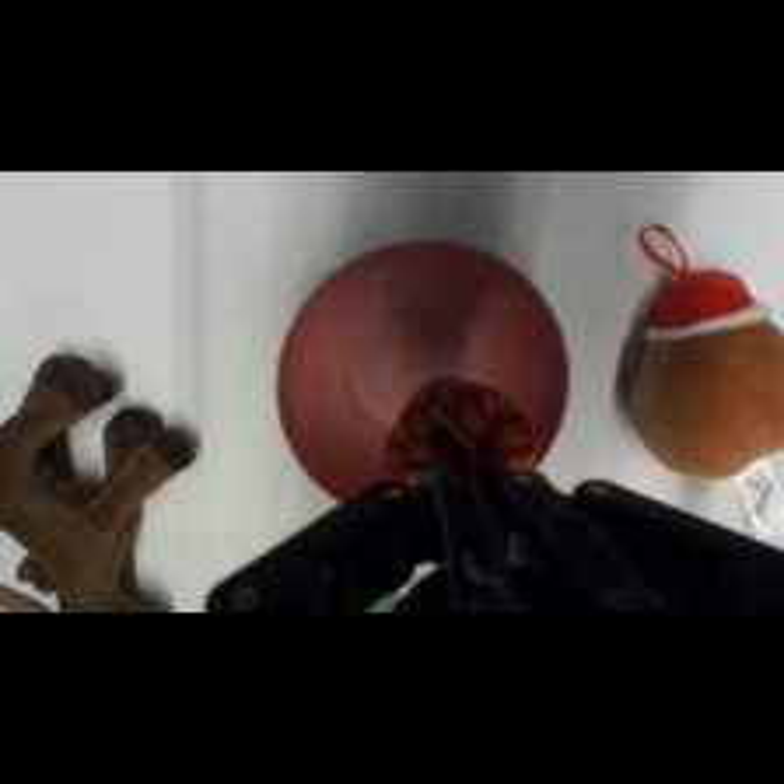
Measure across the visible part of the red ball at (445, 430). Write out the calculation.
Actual span ~ 5.2 cm
Edges: (393, 430), (530, 430)
Span in pixels = 530 - 393 = 137 px
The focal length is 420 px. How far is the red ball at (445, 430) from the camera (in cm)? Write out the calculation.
Depth = focal length * actual span / span in pixels = 420 * 5.2 / 137 = 15.9 cm
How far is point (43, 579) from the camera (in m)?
0.313
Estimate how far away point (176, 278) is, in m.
0.291
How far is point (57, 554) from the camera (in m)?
0.286
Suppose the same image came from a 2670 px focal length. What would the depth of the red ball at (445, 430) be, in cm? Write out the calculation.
Depth = focal length * actual span / span in pixels = 2670 * 5.2 / 137 = 101.3 cm
